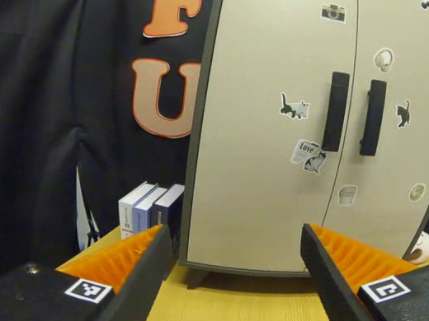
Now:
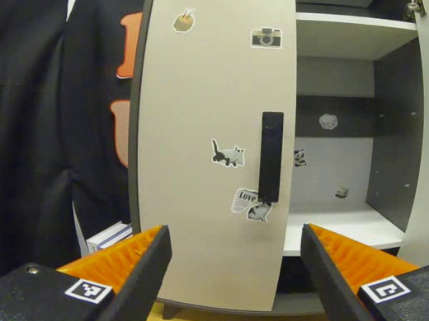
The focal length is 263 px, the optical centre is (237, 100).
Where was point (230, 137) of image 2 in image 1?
[297, 92]
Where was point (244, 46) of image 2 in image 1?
[314, 16]
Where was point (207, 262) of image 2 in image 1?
[255, 215]
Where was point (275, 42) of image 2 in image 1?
[340, 17]
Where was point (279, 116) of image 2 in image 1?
[346, 76]
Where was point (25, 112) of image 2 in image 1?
[41, 66]
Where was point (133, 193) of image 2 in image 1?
[192, 143]
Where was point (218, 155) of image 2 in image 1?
[285, 108]
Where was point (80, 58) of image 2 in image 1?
[102, 16]
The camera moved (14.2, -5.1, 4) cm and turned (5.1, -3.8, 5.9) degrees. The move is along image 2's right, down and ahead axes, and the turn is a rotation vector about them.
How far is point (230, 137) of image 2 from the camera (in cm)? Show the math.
Same point in image 1: (297, 92)
Lens distortion: too large to triangulate
Depth by eye ≈ 39.6 cm
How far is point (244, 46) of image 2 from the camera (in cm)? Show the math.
Same point in image 1: (314, 16)
Lens distortion: too large to triangulate
Depth by eye ≈ 40.7 cm
